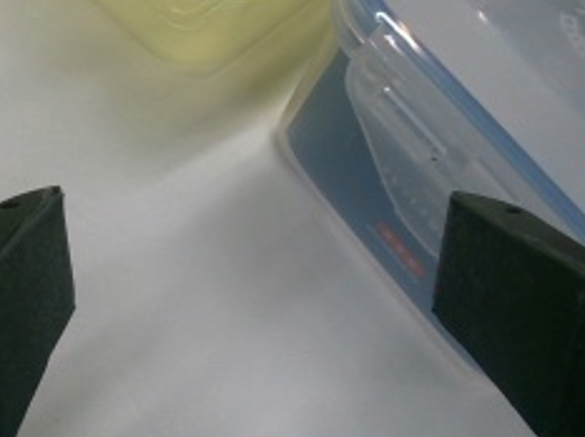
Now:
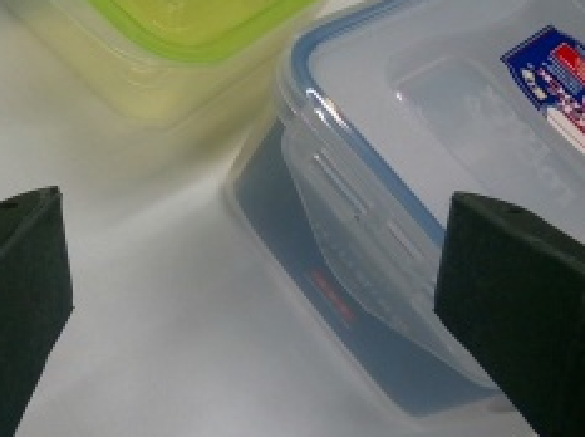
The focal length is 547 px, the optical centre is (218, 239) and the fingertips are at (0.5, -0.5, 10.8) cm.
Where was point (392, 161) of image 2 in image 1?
[477, 92]
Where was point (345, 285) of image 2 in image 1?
[417, 235]
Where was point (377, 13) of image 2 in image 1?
out of view
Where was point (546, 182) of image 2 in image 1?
out of view
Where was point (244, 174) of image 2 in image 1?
[300, 117]
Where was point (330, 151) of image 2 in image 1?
[403, 83]
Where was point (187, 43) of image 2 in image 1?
out of view
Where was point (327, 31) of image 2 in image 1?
out of view
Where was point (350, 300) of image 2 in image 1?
[422, 252]
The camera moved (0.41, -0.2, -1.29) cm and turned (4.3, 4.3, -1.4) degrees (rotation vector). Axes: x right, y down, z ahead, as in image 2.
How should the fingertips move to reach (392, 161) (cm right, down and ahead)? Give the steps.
Same point in image 1: (477, 92)
Lens distortion: small
Without the rotation = (477, 92) rotated by (-4.3, -4.3, 1.4) degrees = (427, 145)
Shift in x = 427 − 392 = 35 px
Pixels from centre = 427 − 218 = 209 px
Depth = (focal length × move right − pixels from centre × move ahead) ÷ shift = (547 × 0.41 − 209 × (-1.29)) ÷ 35 = (224.27 − (-269.61)) ÷ 35 = 493.88 ÷ 35 = 14.1 cm
Right of the camera = (x − centre x) × depth ÷ focal length = (392 − 218) × 14.1 ÷ 547 = 4.5 cm
Down from the camera = (y − centre y) × depth ÷ focal length = (161 − 239) × 14.1 ÷ 547 = -2.0 cm
Offset = (right, down, depth) − fingertips = (4.5, -2.0, 14.1) − (0.5, -0.5, 10.8) = (4.0, -1.5, 3.3) cm
If I closed now, would that point be between the fingertips? no
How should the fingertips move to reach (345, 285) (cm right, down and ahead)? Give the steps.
Same point in image 1: (417, 235)
Lens distortion: small
Without the rotation = (417, 235) rotated by (-4.3, -4.3, 1.4) degrees = (372, 280)
Shift in x = 372 − 345 = 27 px
Pixels from centre = 372 − 218 = 154 px
Depth = (focal length × move right − pixels from centre × move ahead) ÷ shift = (547 × 0.41 − 154 × (-1.29)) ÷ 27 = (224.27 − (-198.66)) ÷ 27 = 422.93 ÷ 27 = 15.7 cm
Right of the camera = (x − centre x) × depth ÷ focal length = (345 − 218) × 15.7 ÷ 547 = 3.6 cm
Down from the camera = (y − centre y) × depth ÷ focal length = (285 − 239) × 15.7 ÷ 547 = 1.3 cm
Offset = (right, down, depth) − fingertips = (3.6, 1.3, 15.7) − (0.5, -0.5, 10.8) = (3.1, 1.8, 4.9) cm
If I closed now, would that point be between the fingertips? no
